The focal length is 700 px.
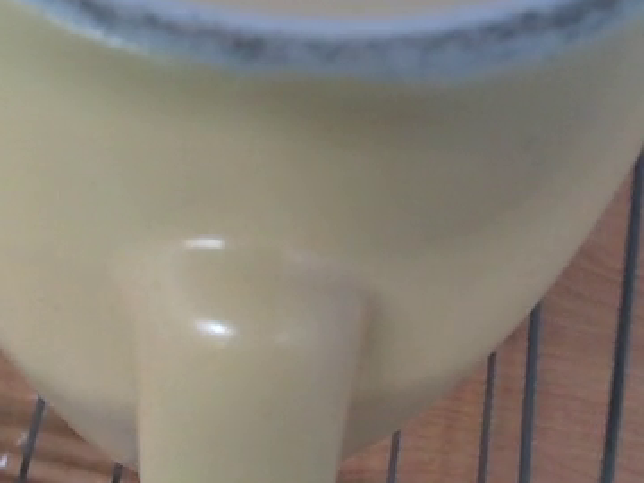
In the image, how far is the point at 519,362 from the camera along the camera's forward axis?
0.28m

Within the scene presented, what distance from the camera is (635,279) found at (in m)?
0.29

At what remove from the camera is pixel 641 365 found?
283 millimetres

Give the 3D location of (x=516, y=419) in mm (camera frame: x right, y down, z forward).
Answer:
(71, 66, 270)

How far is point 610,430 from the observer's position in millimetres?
269

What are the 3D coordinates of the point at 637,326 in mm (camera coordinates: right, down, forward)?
(121, 33, 287)

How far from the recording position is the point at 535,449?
0.27 metres

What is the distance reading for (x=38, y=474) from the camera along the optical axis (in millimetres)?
237

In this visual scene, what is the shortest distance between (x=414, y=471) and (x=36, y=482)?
0.448 feet

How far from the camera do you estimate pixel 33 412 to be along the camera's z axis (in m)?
0.24

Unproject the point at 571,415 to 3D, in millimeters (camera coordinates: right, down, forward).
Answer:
(92, 65, 274)

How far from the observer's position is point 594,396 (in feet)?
0.91

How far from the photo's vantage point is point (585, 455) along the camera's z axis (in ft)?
0.89
